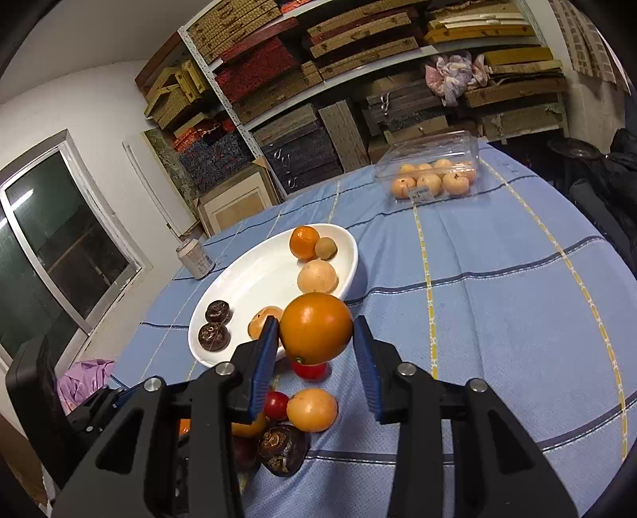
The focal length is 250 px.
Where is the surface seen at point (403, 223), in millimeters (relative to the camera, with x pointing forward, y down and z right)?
(330, -55, 127)

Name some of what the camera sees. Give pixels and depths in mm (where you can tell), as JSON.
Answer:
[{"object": "pink cloth", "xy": [82, 379]}, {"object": "plate", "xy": [247, 279], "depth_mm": 397}, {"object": "orange fruit", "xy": [315, 328], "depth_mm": 113}]

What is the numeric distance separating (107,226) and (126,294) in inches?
17.78

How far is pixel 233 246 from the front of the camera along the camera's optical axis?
0.596 metres

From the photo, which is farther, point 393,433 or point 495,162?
point 495,162

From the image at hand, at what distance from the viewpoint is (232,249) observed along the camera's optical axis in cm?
58.9

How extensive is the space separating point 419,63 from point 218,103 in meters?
1.425

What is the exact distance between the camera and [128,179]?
118.5 centimetres

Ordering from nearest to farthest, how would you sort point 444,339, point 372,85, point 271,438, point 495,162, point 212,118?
point 271,438, point 444,339, point 495,162, point 372,85, point 212,118

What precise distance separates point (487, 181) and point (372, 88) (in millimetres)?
1050

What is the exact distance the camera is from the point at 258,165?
131.6cm

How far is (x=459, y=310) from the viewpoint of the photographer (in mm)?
187

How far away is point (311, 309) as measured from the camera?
11.8cm

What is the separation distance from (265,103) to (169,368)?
1302mm

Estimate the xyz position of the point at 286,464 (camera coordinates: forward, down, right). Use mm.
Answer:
(133, 148, -21)

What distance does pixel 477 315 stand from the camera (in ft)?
0.565

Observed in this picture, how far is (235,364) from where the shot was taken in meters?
0.081

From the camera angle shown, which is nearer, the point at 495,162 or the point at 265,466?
the point at 265,466
